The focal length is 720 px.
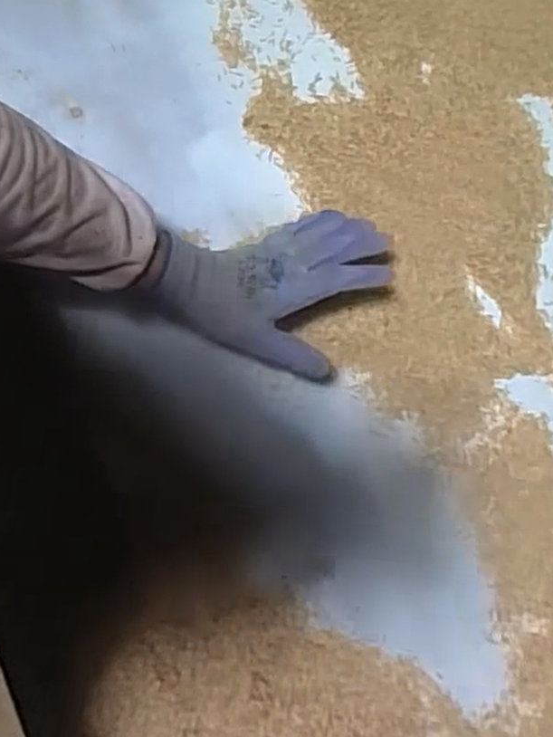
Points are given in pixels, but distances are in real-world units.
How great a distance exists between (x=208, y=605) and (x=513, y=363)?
0.325 metres

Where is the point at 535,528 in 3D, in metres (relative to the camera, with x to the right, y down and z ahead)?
(0.215, 0.124, 0.649)

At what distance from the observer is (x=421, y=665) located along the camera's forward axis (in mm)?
649

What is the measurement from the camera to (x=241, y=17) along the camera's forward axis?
65.1 cm

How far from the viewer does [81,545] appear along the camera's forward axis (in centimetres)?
66.2

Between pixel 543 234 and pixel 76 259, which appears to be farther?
pixel 543 234

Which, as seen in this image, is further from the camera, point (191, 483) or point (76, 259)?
point (191, 483)

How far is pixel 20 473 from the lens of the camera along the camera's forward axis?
66.4 centimetres

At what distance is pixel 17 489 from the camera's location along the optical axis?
663mm

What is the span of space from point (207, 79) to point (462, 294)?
0.309 meters

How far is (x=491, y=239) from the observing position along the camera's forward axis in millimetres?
634

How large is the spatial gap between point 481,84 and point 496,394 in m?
0.287

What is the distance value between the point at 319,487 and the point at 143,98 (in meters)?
0.384

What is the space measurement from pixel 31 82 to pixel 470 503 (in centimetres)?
54.3

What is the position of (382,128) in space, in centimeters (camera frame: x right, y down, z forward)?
(9.9, -22.2, 63.9)

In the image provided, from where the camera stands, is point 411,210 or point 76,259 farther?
point 411,210

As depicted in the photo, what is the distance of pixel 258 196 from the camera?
0.648 metres

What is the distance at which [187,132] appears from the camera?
25.49 inches

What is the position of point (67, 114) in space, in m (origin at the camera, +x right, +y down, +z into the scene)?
(-0.196, -0.237, 0.641)

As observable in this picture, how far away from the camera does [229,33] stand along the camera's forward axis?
650 mm

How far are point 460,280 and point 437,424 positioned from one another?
0.414 ft
